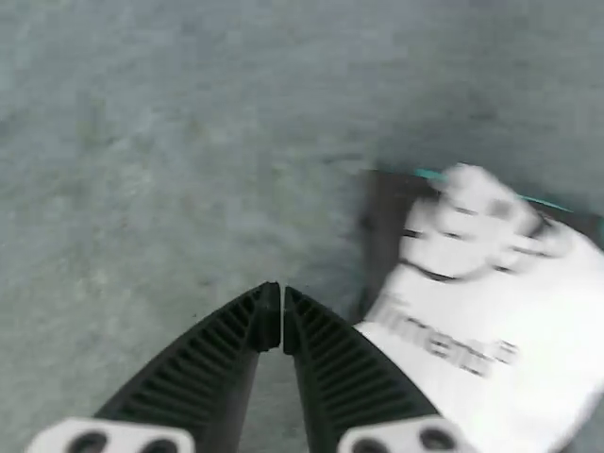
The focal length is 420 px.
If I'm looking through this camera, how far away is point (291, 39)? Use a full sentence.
The distance from the camera to point (291, 39) is 26.9 centimetres.
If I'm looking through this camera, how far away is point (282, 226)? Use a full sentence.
The distance from the camera to point (282, 226) is 27.6 centimetres.
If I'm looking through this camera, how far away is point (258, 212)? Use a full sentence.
The distance from the camera to point (258, 212) is 27.3 centimetres.
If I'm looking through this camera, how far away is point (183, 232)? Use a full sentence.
The distance from the camera to point (183, 232) is 26.8 centimetres.
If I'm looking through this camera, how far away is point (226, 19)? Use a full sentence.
The distance from the camera to point (226, 19) is 26.3 centimetres.
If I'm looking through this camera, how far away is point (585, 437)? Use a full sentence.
The distance from the camera to point (585, 437) is 32.1 centimetres.
